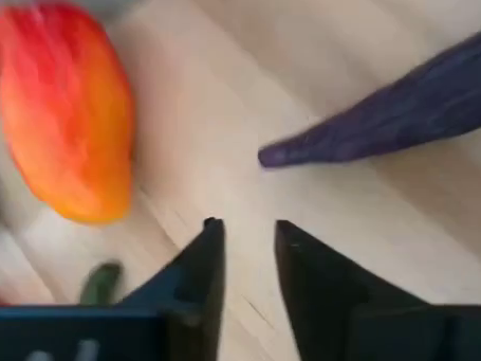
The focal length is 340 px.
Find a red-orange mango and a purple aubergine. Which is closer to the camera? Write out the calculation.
Red-orange mango: pixel (67, 107), depth: about 16.5 cm
Purple aubergine: pixel (436, 92), depth: about 12.1 cm
Comparison: 12.1 < 16.5
Closer to the camera: purple aubergine
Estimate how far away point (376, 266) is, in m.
0.152
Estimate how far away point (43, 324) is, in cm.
3.5
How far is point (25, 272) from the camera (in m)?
0.301
